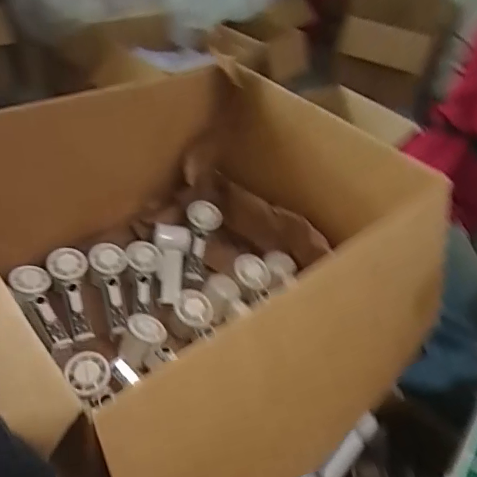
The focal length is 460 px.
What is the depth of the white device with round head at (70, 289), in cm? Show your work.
Edges: (60, 247), (94, 337)
Physical size ≈ 14.7 cm
Size in the image = √((94 - 60)² + (337 - 247)²) = 96 px
Distance = focal length × physical size / size in the image = 460 × 14.7 / 96 = 70.4 cm
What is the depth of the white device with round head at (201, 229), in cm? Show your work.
Edges: (204, 200), (202, 281)
Physical size ≈ 14.5 cm
Size in the image = √((204 - 202)² + (281 - 200)²) = 81 px
Distance = focal length × physical size / size in the image = 460 × 14.5 / 81 = 82.3 cm
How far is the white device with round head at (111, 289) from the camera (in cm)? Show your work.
Edges: (99, 243), (114, 342)
Physical size ≈ 16.1 cm
Size in the image = √((114 - 99)² + (342 - 243)²) = 100 px
Distance = focal length × physical size / size in the image = 460 × 16.1 / 100 = 74.1 cm
